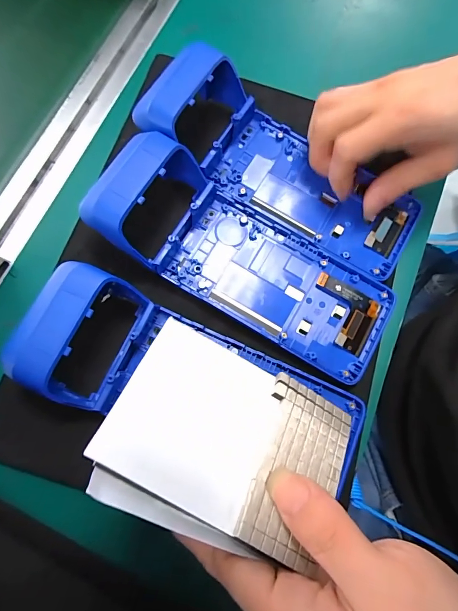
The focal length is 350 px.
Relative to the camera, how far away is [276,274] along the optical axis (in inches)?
10.56

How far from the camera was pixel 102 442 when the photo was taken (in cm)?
14.4

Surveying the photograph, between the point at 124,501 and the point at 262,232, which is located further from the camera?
the point at 262,232

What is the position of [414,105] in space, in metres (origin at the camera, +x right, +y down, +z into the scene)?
(0.113, -0.121, 0.215)

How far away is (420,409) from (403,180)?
194 mm

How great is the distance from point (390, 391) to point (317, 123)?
254 mm

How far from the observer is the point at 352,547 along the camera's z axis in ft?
0.451

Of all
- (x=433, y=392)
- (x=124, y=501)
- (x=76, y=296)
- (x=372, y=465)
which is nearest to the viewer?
(x=124, y=501)

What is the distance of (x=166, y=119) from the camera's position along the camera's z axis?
24.8 cm

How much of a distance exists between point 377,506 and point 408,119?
1.081 feet

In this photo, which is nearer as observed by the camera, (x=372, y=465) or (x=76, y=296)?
(x=76, y=296)

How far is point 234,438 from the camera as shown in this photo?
17.1 cm

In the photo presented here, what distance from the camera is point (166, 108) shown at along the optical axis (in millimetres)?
249

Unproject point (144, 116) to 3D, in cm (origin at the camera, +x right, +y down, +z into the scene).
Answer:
(-6.0, -13.5, 25.4)

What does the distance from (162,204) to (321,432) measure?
0.653ft

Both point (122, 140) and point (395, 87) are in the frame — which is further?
point (122, 140)

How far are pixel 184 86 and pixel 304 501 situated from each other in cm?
26.6

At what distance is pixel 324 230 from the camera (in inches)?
10.96

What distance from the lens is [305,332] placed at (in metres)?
0.257

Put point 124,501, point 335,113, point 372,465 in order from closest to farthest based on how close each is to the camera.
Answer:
point 124,501
point 335,113
point 372,465

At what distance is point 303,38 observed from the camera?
0.461 metres

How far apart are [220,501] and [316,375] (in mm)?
117

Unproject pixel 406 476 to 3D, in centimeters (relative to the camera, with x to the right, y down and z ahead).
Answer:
(15.9, 15.3, 31.8)
